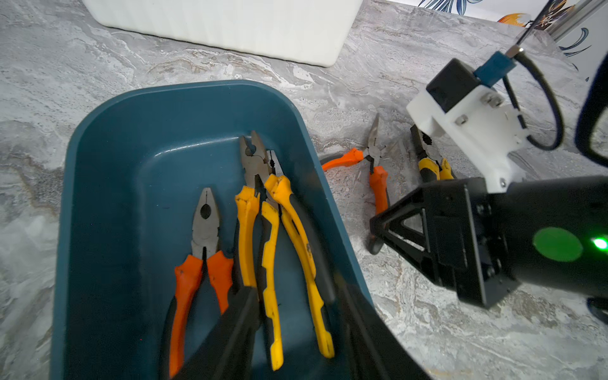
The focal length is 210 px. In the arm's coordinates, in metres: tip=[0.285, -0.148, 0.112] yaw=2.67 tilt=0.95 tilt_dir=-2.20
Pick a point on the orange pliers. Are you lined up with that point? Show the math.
Orange pliers: pixel (355, 156)
Where the gripper would land if lowered straight down: (275, 296)
Gap right in the image ~ 0.086 m
Gap up in the image ~ 0.134 m
Image right, in the arm's axes = (cos(yaw), sin(yaw)) = (cos(2.67), sin(2.67)) = (-0.891, 0.454)
Image up, in the arm's axes = (-sin(yaw), cos(yaw)) = (-0.454, -0.891)
Move = gap right * image right + gap up * image up = 0.086 * (-0.891, 0.454) + 0.134 * (-0.454, -0.891) = (-0.137, -0.080) m
Target = tip + move = (0.285, -0.148) + (-0.137, -0.080) = (0.148, -0.228) m
Distance to move = sqrt((-0.137)**2 + (-0.080)**2) = 0.159 m
Lined up (within 0.02 m)? 0.159 >= 0.02, so no
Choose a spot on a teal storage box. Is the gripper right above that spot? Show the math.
Teal storage box: pixel (153, 148)
Where the gripper would land if lowered straight down: (275, 296)
Gap right in the image ~ -0.124 m
Gap up in the image ~ 0.120 m
Image right, in the arm's axes = (cos(yaw), sin(yaw)) = (cos(2.67), sin(2.67)) = (-0.891, 0.454)
Image up, in the arm's axes = (-sin(yaw), cos(yaw)) = (-0.454, -0.891)
Move = gap right * image right + gap up * image up = -0.124 * (-0.891, 0.454) + 0.120 * (-0.454, -0.891) = (0.056, -0.163) m
Target = tip + move = (0.285, -0.148) + (0.056, -0.163) = (0.341, -0.311) m
Distance to move = sqrt(0.056**2 + (-0.163)**2) = 0.172 m
Lined up (within 0.02 m)? 0.172 >= 0.02, so no
